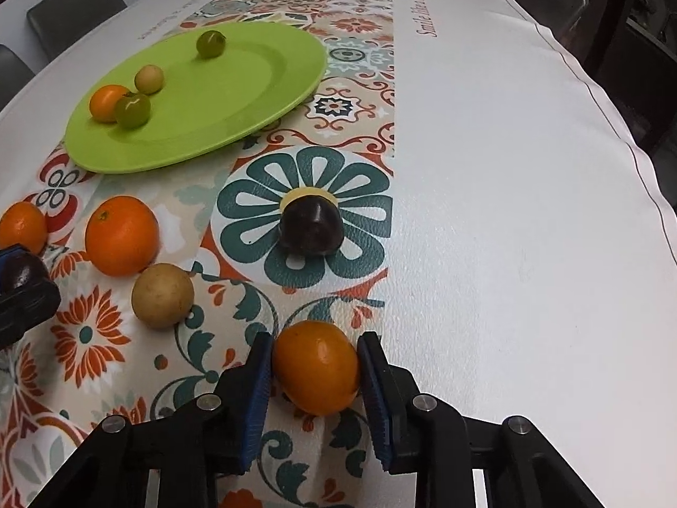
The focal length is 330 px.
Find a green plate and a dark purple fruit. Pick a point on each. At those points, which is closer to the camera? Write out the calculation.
Green plate: at (210, 103), depth ≈ 21.2 cm
Dark purple fruit: at (310, 225), depth ≈ 13.5 cm
Compare the depths: 13.5 < 21.2
Closer: dark purple fruit
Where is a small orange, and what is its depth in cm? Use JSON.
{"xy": [315, 360], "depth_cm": 10.2}
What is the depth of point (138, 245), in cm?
13.4
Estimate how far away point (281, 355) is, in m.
0.107
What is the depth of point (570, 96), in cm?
24.4
